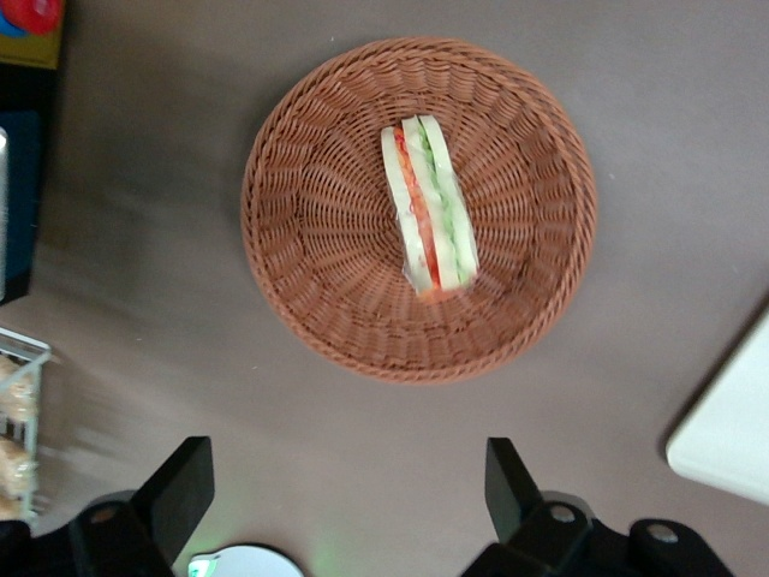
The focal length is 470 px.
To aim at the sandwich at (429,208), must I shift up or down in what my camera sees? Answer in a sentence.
The gripper should go up.
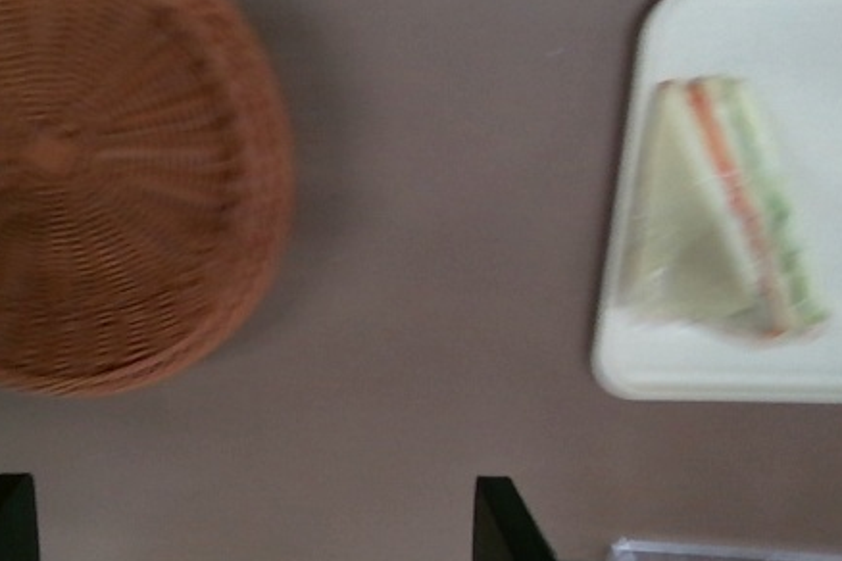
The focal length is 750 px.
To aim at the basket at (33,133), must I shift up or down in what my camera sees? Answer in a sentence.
The gripper should go up.
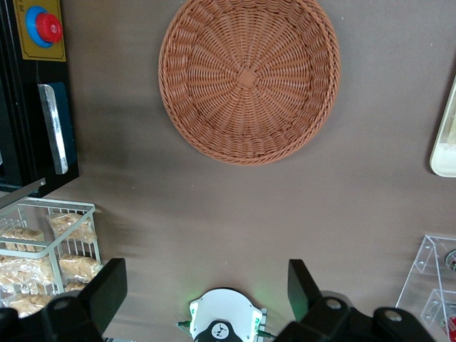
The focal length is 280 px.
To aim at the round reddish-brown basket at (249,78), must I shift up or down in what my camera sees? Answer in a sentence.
The gripper should go up.
